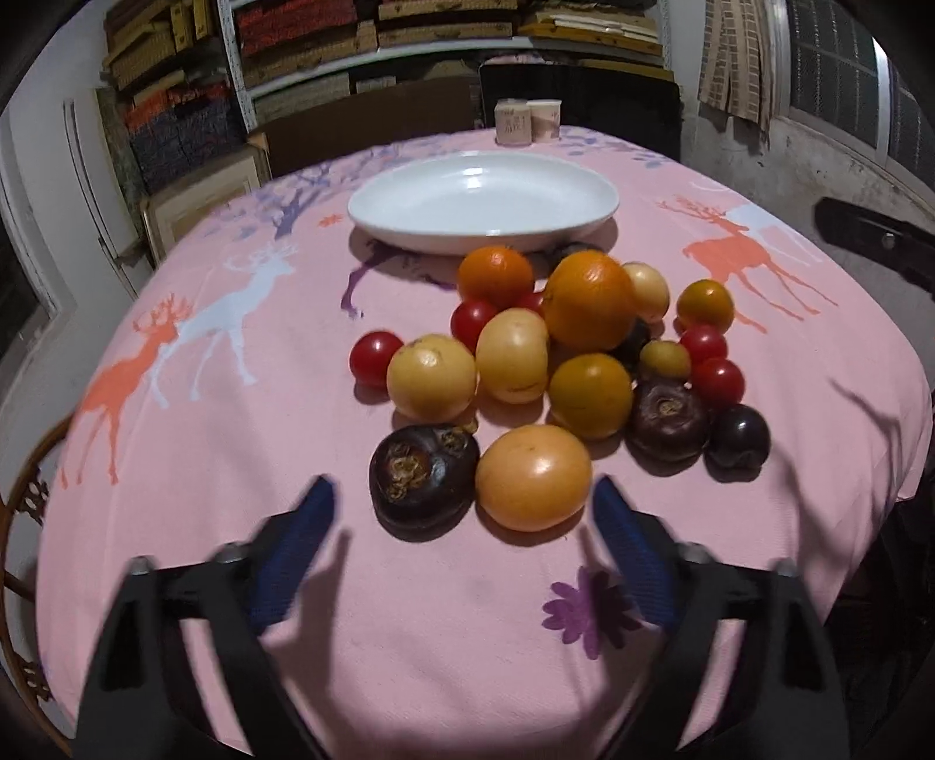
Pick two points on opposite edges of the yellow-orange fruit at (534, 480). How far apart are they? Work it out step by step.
True size ~ 4.0 cm
Endpoints: (534, 424), (534, 532)
Size in the image = 532 - 424 = 108 px
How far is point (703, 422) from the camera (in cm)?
13.3
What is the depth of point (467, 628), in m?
0.10
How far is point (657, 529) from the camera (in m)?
0.08
